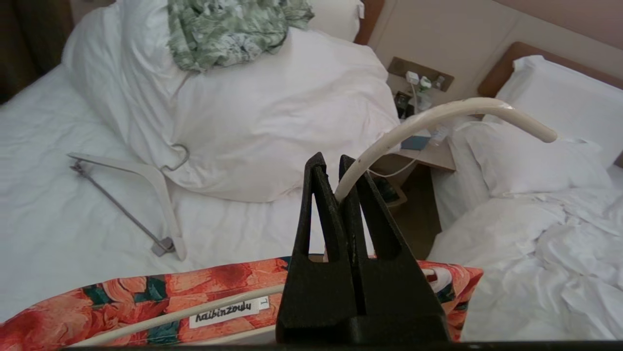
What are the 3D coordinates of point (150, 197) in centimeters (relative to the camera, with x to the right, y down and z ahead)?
(-44.8, 6.2, 87.7)

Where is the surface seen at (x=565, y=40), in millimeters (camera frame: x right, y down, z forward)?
(1044, -549, 1287)

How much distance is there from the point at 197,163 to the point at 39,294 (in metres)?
0.441

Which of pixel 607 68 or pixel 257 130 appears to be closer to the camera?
pixel 257 130

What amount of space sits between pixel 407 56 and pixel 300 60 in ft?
2.635

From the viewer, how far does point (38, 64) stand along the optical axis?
1.695m

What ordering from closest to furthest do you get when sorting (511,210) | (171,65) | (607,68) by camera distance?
(171,65), (511,210), (607,68)

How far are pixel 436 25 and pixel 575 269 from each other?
1057 millimetres

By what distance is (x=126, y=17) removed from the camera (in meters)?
0.890

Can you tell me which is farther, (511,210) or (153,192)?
(511,210)

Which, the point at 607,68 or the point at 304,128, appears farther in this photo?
the point at 607,68

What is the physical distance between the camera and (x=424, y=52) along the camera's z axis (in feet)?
4.830

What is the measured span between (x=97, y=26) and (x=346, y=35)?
2.750 feet

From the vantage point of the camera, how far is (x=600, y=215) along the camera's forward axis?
116.2 cm

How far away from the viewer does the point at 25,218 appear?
2.463 ft

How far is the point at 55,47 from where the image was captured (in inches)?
67.59

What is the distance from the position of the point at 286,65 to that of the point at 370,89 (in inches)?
11.96

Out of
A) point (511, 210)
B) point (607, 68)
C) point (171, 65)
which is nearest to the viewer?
point (171, 65)

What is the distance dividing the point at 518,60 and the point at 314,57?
3.125 ft

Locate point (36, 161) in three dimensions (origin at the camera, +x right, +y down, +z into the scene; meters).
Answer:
(-0.745, -0.037, 0.853)

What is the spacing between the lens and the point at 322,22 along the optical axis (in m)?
1.106

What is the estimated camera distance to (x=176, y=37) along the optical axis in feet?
2.626

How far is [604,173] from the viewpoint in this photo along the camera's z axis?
4.513 ft
